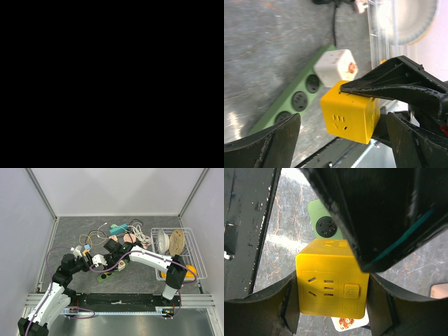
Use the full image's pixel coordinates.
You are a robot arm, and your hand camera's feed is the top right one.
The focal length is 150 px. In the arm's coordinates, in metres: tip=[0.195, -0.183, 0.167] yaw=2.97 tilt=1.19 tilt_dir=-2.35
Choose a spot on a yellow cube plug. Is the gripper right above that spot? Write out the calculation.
Yellow cube plug: pixel (350, 117)
Where the gripper would land: (261, 105)
Error right in the picture: about 0.027 m
Error up in the picture: about -0.009 m
Picture right, in the arm's axes = (cos(yaw), sin(yaw)) = (cos(2.97), sin(2.97)) = (-0.985, 0.171)
Picture up, in the arm's axes = (-sin(yaw), cos(yaw)) = (-0.171, -0.985)
Move = error right * picture right + error up * picture up = 0.027 * (-0.985, 0.171) + (-0.009) * (-0.171, -0.985) = (-0.025, 0.013) m
Target = tip + move = (0.195, -0.183) + (-0.025, 0.013) = (0.170, -0.170) m
Distance to move = sqrt((-0.025)^2 + 0.013^2) = 0.028 m
Lined up (within 0.02 m)? 0.028 >= 0.02, so no
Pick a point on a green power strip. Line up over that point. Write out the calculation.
Green power strip: pixel (295, 102)
Where the gripper would land: (261, 105)
Error right in the picture: about 0.044 m
Error up in the picture: about 0.004 m
Picture right, in the arm's axes = (cos(yaw), sin(yaw)) = (cos(2.97), sin(2.97)) = (-0.985, 0.171)
Picture up, in the arm's axes = (-sin(yaw), cos(yaw)) = (-0.171, -0.985)
Move = error right * picture right + error up * picture up = 0.044 * (-0.985, 0.171) + 0.004 * (-0.171, -0.985) = (-0.044, 0.004) m
Target = tip + move = (0.195, -0.183) + (-0.044, 0.004) = (0.151, -0.179) m
Distance to move = sqrt((-0.044)^2 + 0.004^2) = 0.044 m
Lined up before moving (within 0.02 m)? 0.044 >= 0.02, so no
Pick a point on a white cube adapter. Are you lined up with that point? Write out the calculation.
White cube adapter: pixel (335, 67)
Where the gripper would land: (261, 105)
Error right in the picture: about 0.085 m
Error up in the picture: about 0.064 m
Picture right, in the arm's axes = (cos(yaw), sin(yaw)) = (cos(2.97), sin(2.97)) = (-0.985, 0.171)
Picture up, in the arm's axes = (-sin(yaw), cos(yaw)) = (-0.171, -0.985)
Move = error right * picture right + error up * picture up = 0.085 * (-0.985, 0.171) + 0.064 * (-0.171, -0.985) = (-0.095, -0.049) m
Target = tip + move = (0.195, -0.183) + (-0.095, -0.049) = (0.100, -0.232) m
Distance to move = sqrt((-0.095)^2 + (-0.049)^2) = 0.107 m
Lined up (within 0.02 m)? 0.107 >= 0.02, so no
